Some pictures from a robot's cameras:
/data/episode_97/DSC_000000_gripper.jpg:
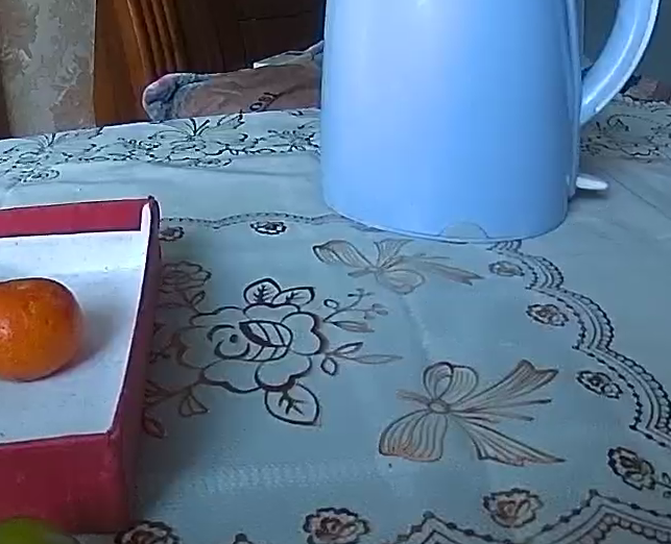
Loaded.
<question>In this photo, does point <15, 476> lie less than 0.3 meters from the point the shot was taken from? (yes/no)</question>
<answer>yes</answer>
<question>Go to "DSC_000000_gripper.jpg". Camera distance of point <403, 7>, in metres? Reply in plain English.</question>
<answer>The camera is separated from point <403, 7> by 0.387 meters.</answer>
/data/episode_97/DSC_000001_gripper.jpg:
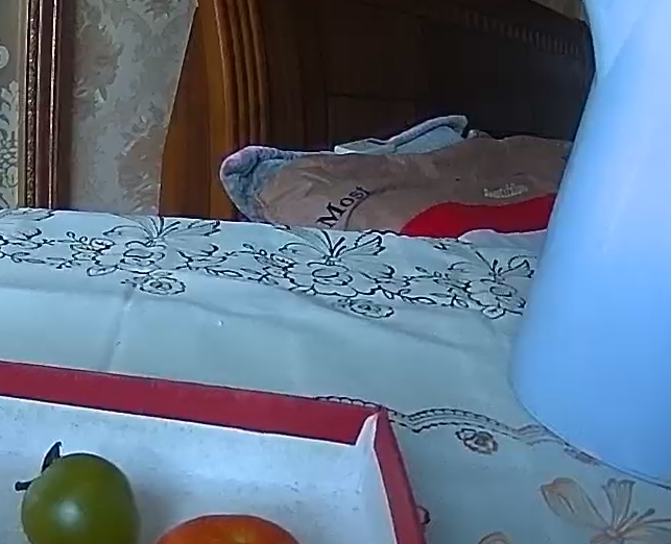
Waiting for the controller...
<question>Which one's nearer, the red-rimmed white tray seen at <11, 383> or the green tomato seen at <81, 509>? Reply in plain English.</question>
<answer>From the camera's viewpoint, the closer of the red-rimmed white tray seen at <11, 383> and the green tomato seen at <81, 509> is the green tomato.</answer>
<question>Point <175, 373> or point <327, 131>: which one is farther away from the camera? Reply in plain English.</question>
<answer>Between point <175, 373> and point <327, 131>, the object deeper in the scene is point <327, 131>.</answer>
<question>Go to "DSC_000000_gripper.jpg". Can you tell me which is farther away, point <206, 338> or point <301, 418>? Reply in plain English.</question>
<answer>When point <206, 338> and point <301, 418> are compared by camera distance, the farther is point <206, 338>.</answer>
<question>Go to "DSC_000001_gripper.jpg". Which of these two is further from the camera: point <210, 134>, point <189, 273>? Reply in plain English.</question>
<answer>Of point <210, 134> and point <189, 273>, the more remote from the camera is point <210, 134>.</answer>
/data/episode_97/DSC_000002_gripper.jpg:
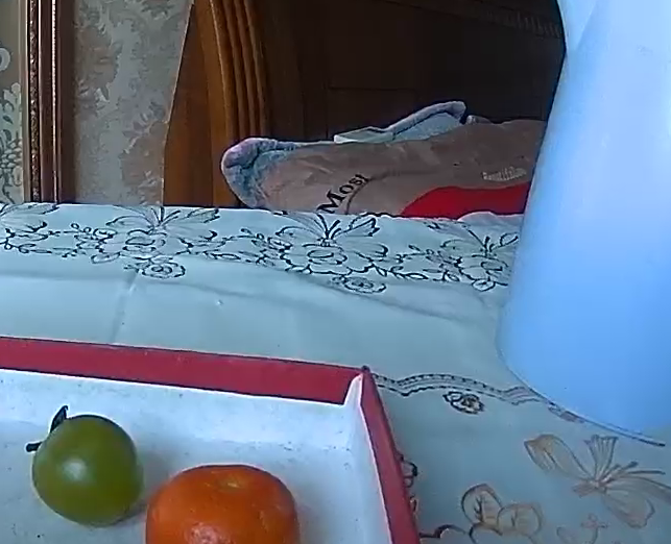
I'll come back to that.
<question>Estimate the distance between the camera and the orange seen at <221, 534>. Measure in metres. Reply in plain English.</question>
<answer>From the viewpoint of this photo, the orange seen at <221, 534> is 0.195 meters away.</answer>
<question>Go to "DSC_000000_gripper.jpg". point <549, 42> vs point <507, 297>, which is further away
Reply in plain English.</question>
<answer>Of point <549, 42> and point <507, 297>, the camera is farther from point <549, 42>.</answer>
